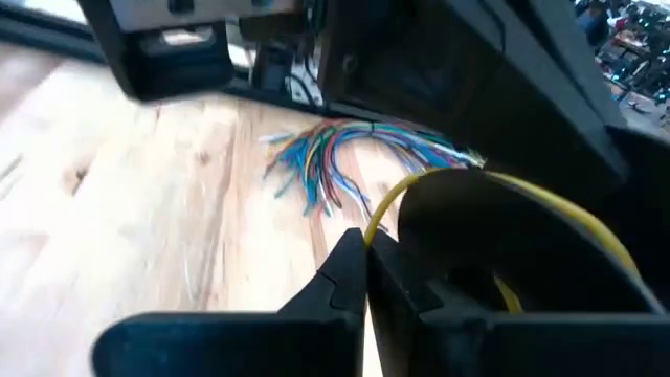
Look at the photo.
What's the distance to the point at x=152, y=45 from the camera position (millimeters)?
That's 89 millimeters.
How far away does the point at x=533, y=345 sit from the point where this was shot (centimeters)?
Approximately 3.5 centimeters.
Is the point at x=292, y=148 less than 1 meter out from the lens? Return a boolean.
True
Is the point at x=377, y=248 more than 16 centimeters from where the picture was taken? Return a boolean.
False
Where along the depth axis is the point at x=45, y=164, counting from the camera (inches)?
Close to 12.0 inches.
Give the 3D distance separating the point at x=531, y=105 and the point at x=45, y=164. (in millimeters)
Looks like 383 millimeters.
